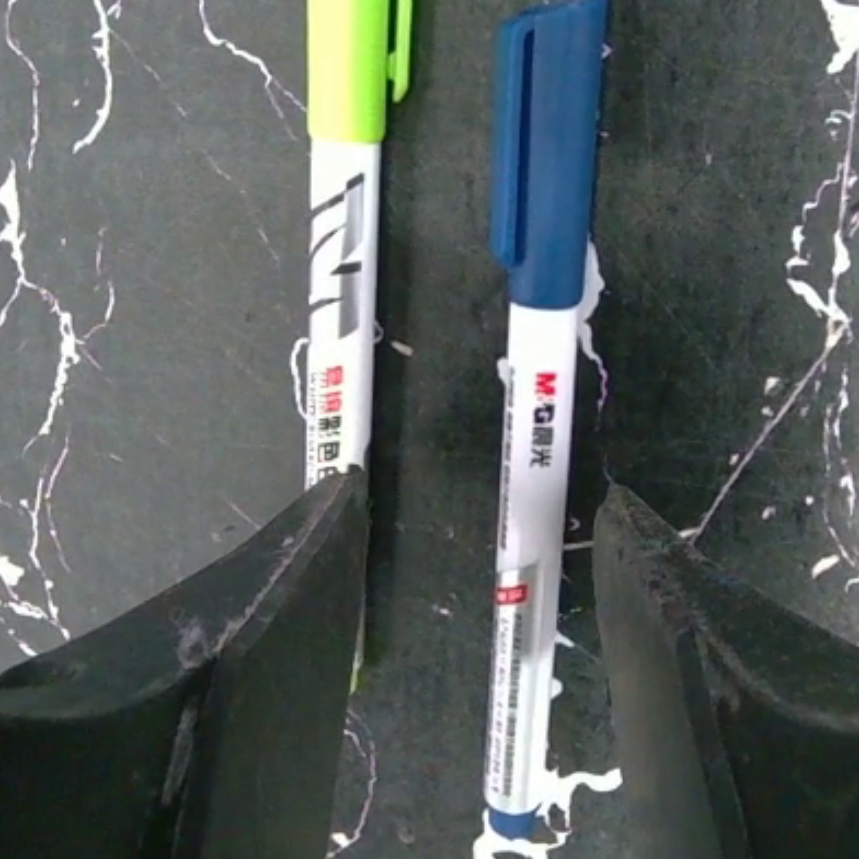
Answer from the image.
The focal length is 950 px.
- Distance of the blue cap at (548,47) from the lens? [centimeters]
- Estimated at 12.0 cm.
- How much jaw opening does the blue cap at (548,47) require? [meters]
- About 0.014 m, judging by the image.
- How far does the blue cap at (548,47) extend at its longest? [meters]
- 0.039 m.
